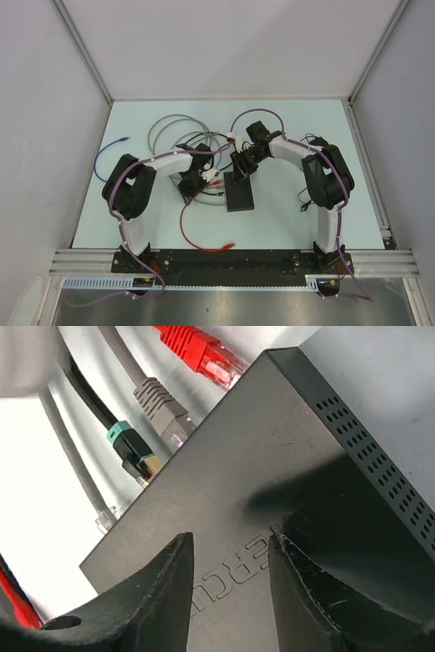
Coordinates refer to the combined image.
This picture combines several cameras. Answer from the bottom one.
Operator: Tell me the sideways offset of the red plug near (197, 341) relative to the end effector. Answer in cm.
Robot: 1.3 cm to the left.
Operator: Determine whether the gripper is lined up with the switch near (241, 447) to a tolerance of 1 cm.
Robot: No.
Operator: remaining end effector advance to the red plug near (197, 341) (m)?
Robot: 0.067 m.
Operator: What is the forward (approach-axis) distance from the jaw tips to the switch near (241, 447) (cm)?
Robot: 2.5 cm.
